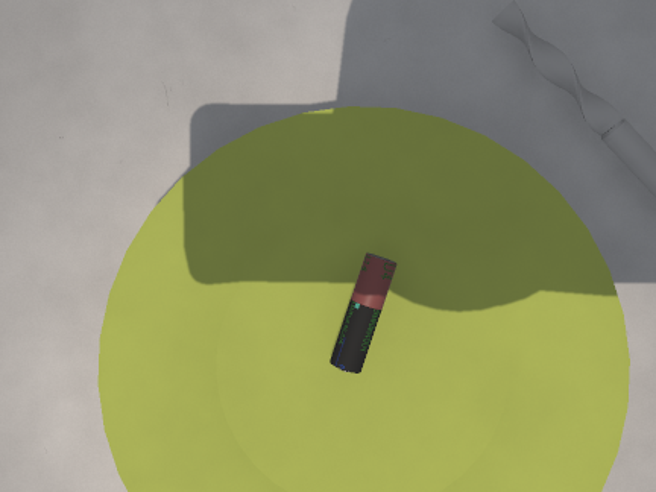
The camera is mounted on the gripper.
Query: If you stretched a string from the plate at (x=441, y=383) straight to the battery at (x=363, y=313), how long would it be? Roughly is fine. Tell me briefly.
Result: About 5 cm.
Query: Find the distance between the spot at (x=240, y=50) and the camera. Roughly is fine. Tell me briefly.
Result: Estimated at 33 cm.
Query: What's the range from the camera to the plate at (x=441, y=383)? Roughly is fine. Tell me briefly.
Result: The plate at (x=441, y=383) sits about 33 cm away.
Query: Please tell me the depth of the battery at (x=363, y=313) as seen from the camera. Roughly is fine. Tell me briefly.
Result: I'd estimate 31 cm.
Query: the depth at the spot at (x=629, y=94)? Roughly is fine. Tell me briefly.
Result: Approximately 32 cm.
Query: From where this photo was taken, how far away is the spot at (x=398, y=301)? Roughly is fine. Tell me briefly.
Result: It's about 33 cm away.
